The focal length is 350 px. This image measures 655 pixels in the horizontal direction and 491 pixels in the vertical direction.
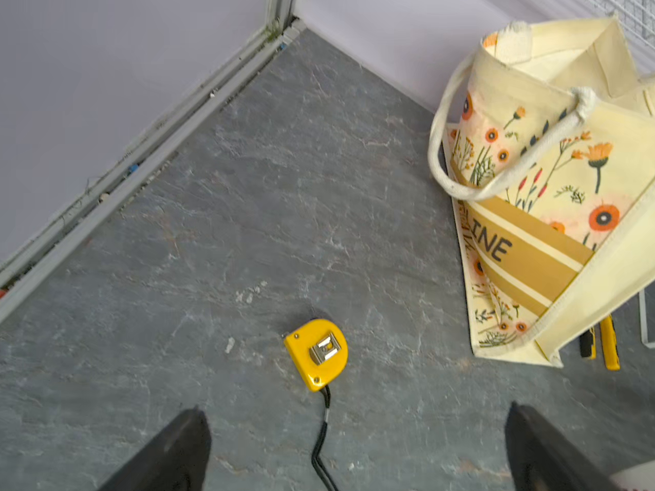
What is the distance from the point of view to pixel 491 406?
404 millimetres

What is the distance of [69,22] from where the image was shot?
0.295 m

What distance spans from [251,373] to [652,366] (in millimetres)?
596

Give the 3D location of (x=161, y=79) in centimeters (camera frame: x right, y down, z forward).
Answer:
(-20.4, -19.4, 43.8)

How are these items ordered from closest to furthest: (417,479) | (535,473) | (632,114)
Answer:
(535,473) < (632,114) < (417,479)

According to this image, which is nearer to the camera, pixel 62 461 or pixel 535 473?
pixel 535 473

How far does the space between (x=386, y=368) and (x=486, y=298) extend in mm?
179

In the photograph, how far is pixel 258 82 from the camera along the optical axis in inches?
19.83

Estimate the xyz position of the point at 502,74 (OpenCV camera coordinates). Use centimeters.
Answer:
(16.2, -14.7, 30.3)

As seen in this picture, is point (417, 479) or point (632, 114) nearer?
point (632, 114)

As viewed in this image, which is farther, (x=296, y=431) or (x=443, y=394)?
(x=443, y=394)

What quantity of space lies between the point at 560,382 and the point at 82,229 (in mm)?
594

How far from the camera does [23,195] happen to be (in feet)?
1.138

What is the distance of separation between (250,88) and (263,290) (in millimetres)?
282

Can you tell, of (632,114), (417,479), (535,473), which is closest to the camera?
(535,473)

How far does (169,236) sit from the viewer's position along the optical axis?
382 mm

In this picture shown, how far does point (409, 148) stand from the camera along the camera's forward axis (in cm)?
54.0

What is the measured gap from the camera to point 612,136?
11.16 inches

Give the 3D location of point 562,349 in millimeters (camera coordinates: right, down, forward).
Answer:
(331, 136, 467)

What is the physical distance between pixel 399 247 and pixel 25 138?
39.7 centimetres

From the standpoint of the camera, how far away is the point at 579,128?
0.969 ft

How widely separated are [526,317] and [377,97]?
0.385 m

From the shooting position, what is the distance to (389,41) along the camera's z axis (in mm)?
565
